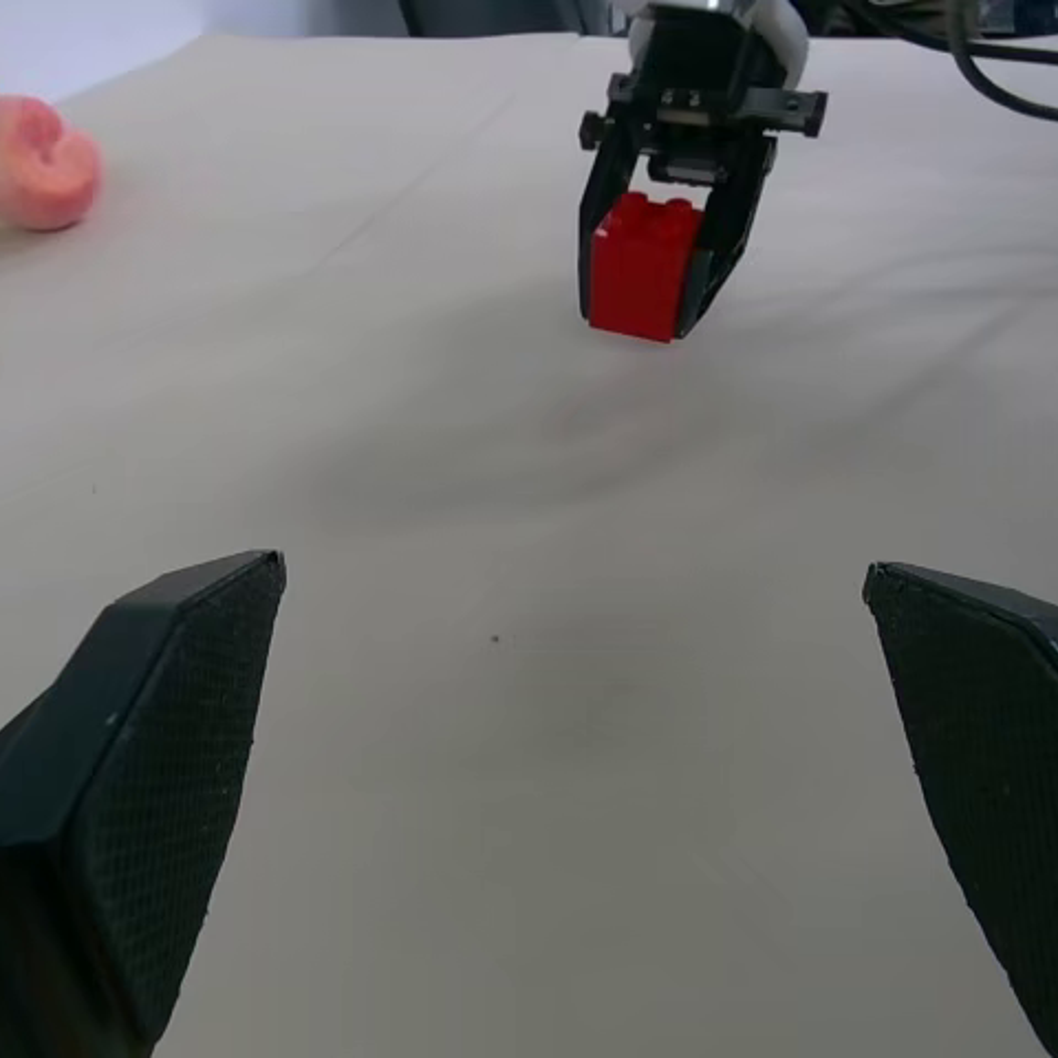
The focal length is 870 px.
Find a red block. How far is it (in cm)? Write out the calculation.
Position in the image: (644, 236)
Edges: (623, 334), (653, 202)
Size in pixels = √((653 − 623)² + (334 − 202)²) = 135 px
Actual size ≈ 4.7 cm
Depth = focal length × actual size ÷ size in pixels = 870 × 4.7 ÷ 135 = 30.3 cm
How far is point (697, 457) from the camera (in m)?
0.287
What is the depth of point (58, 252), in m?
0.493
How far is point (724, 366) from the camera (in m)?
0.326
